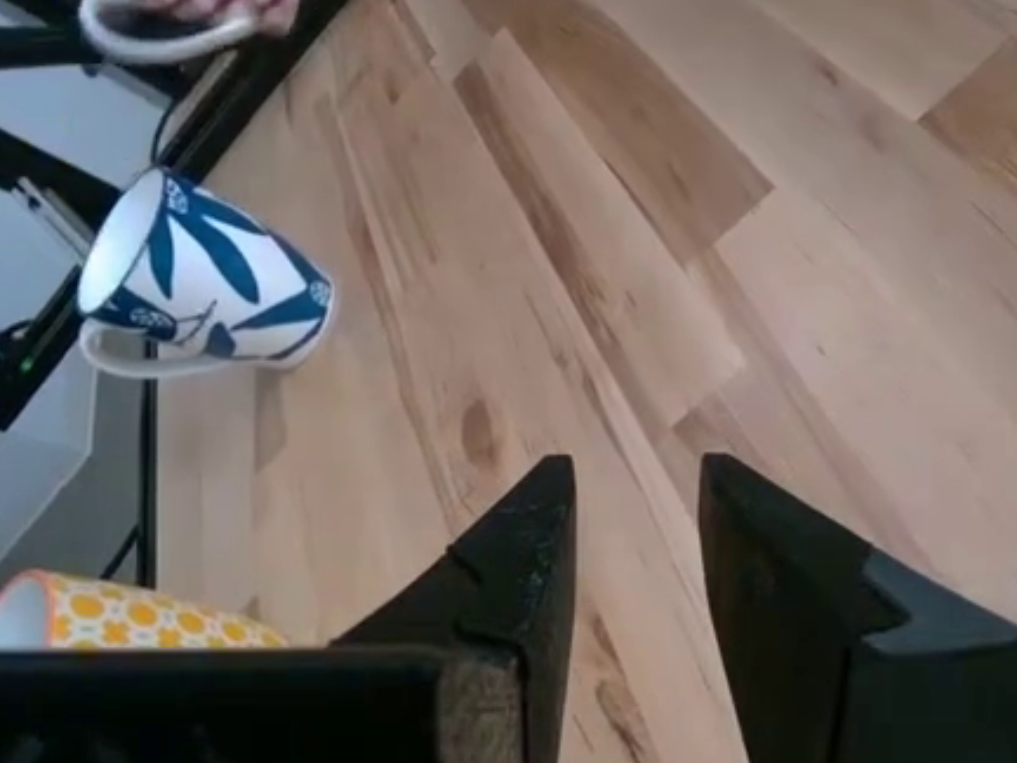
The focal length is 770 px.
**If this photo were rotated 180 degrees, which would then sit nearer the bottom edge, the white handle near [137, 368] or the yellow-patterned mug near [52, 613]?**
the white handle

**If a printer prints this photo starting from its top edge, which of the yellow-patterned mug near [52, 613] or the blue-leaf mug near [201, 283] gets printed first?**
the blue-leaf mug

**Would the white handle have to move rightward in the picture to reach its centre?**
yes

**With one ping from a sonar on the camera, would it pick up the echo off the yellow-patterned mug near [52, 613] after the one off the white handle?**
no

